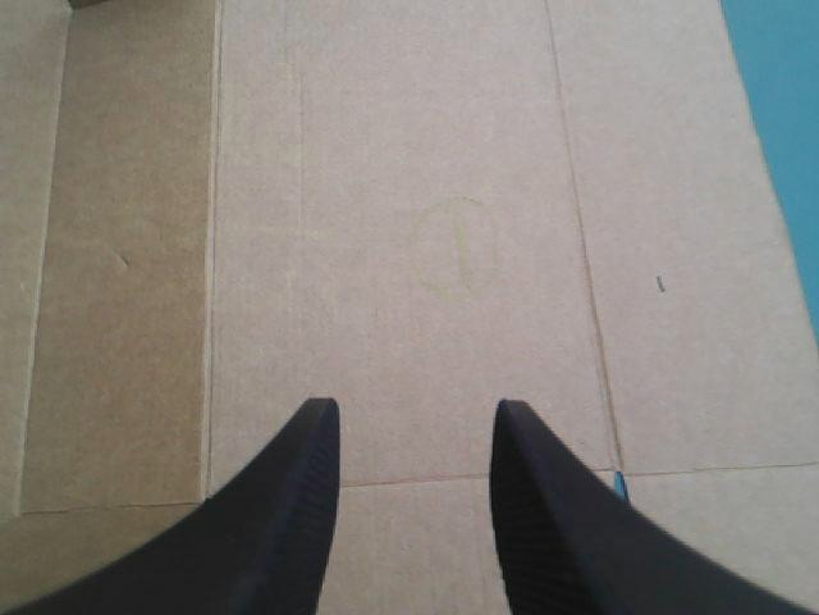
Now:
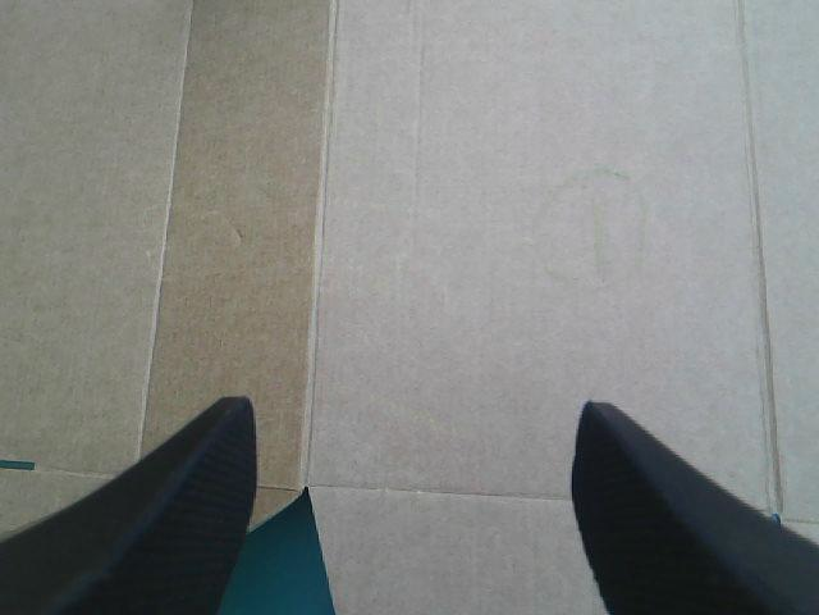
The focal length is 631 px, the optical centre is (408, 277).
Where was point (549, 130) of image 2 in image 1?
[416, 164]
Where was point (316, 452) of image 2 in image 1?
[215, 464]
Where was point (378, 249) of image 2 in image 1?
[268, 269]
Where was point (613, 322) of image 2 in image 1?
[479, 322]
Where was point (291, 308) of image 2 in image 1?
[183, 328]
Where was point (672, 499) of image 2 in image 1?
on the gripper
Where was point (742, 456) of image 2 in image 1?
[586, 423]
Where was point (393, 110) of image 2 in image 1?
[276, 146]
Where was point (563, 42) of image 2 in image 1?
[423, 93]
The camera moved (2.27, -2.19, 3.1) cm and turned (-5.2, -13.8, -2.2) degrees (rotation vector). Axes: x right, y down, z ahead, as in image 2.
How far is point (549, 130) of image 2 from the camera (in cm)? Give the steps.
Match in image 1: (416, 164)
Lens distortion: small
Corrected for the turn = (416, 164) rotated by (5.2, 13.8, 2.2) degrees = (579, 102)
Shift in x = 579 - 549 = 30 px
Pixels from centre = 579 - 408 = 171 px
Depth = (focal length * move right - pixels from centre * move ahead) / shift = (631 * 2.27 - 171 * 3.1) / 30 = (1432.37 - 530.1) / 30 = 902.27 / 30 = 30.1 cm
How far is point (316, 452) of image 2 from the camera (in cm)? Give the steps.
Match in image 1: (215, 464)
Lens distortion: small
Corrected for the turn = (215, 464) rotated by (5.2, 13.8, 2.2) degrees = (370, 392)
Shift in y = 392 - 452 = -60 px
Pixels from centre = 392 - 277 = 115 px
Depth = (focal length * move down - pixels from centre * move ahead) / shift = (631 * (-2.19) - 115 * 3.1) / (-60) = (-1381.89 - 356.5) / (-60) = -1738.39 / (-60) = 29.0 cm
